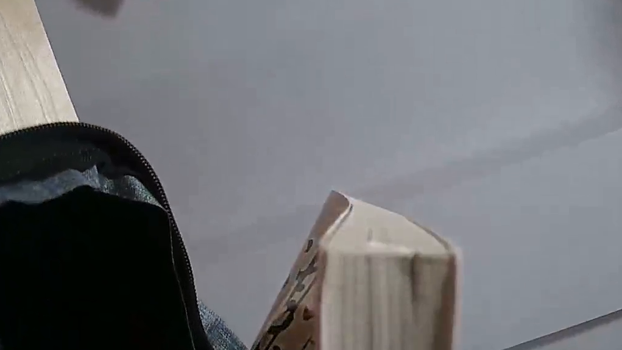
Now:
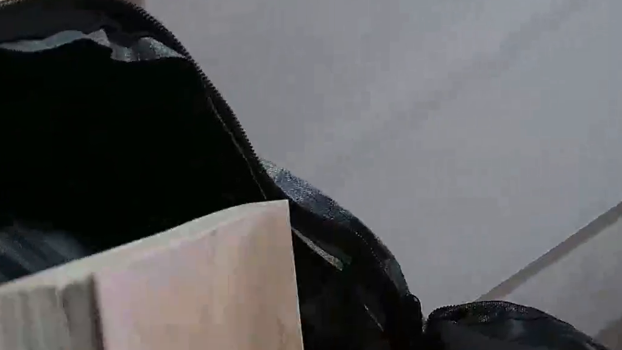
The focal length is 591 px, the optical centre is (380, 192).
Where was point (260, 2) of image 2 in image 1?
[233, 49]
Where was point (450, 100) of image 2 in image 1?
[380, 204]
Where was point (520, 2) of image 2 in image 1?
[472, 134]
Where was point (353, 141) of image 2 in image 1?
[275, 208]
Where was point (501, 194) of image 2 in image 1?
hidden
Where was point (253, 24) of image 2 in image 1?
[218, 67]
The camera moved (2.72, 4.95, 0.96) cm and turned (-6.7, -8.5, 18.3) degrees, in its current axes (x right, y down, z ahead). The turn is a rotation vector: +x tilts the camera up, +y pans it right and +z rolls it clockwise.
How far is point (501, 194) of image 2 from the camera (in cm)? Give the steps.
Same point in image 1: hidden, so can't triangulate
Depth by eye ≈ 154.4 cm
